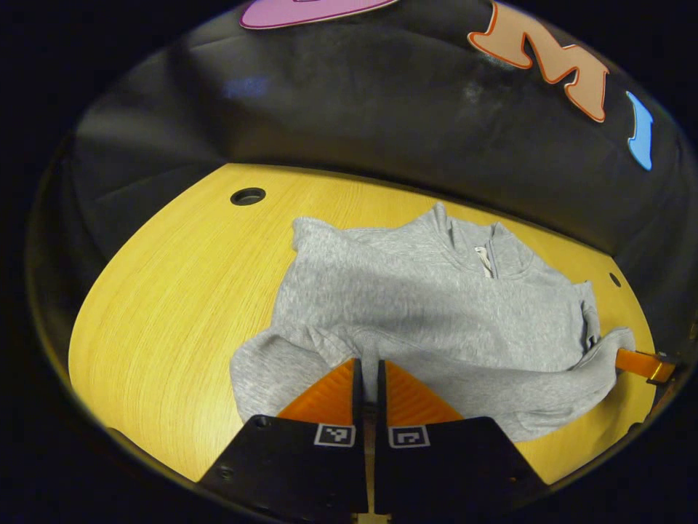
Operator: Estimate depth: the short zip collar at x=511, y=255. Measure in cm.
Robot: 25.2cm.
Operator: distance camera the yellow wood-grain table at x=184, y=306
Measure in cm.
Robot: 16.9cm.
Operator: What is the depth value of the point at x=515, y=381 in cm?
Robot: 12.2cm.
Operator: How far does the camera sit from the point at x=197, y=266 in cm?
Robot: 20.5cm.
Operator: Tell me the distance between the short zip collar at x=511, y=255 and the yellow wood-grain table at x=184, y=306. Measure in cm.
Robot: 37.7cm.
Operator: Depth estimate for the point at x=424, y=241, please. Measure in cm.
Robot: 25.1cm.
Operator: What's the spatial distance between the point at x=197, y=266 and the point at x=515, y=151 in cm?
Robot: 47.7cm.
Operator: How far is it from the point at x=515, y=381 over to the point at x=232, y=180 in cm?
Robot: 47.1cm.
